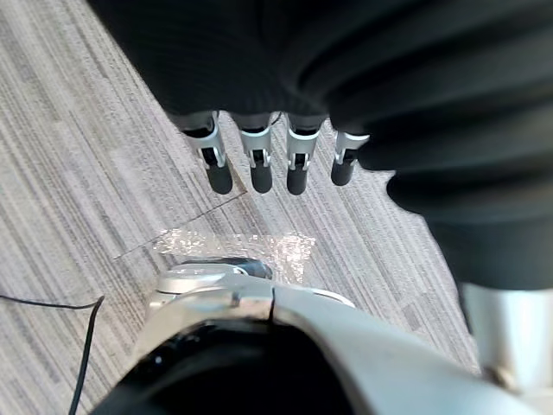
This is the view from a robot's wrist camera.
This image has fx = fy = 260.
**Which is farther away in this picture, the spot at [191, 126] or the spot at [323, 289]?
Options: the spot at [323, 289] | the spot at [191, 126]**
the spot at [323, 289]

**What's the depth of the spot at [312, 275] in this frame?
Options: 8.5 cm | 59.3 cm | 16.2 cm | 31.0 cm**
59.3 cm

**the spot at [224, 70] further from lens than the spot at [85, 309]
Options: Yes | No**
No

